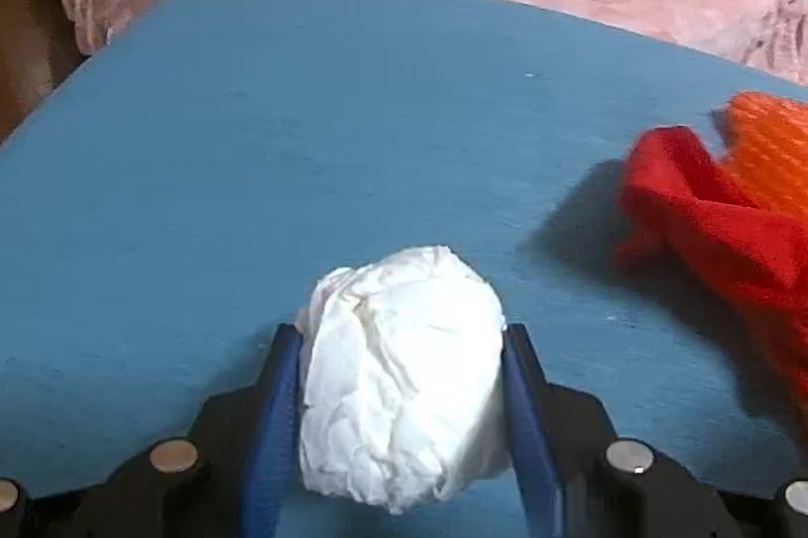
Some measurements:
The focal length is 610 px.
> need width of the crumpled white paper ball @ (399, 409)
3.6 cm
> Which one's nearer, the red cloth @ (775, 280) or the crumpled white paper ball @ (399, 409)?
the crumpled white paper ball
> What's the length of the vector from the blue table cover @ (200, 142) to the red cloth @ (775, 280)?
21.8 cm
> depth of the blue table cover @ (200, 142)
24.2 cm
